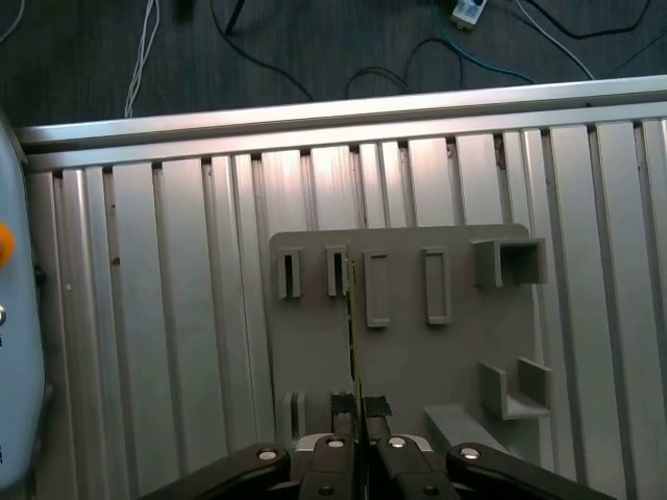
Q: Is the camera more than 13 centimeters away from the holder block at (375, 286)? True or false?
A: True
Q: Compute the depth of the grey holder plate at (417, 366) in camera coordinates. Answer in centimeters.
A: 32.3
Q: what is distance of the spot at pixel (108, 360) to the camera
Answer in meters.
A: 0.324
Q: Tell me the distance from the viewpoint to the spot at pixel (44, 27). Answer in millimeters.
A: 1183
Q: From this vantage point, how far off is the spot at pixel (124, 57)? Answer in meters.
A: 1.175
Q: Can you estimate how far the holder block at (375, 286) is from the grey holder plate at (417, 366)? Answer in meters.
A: 0.072
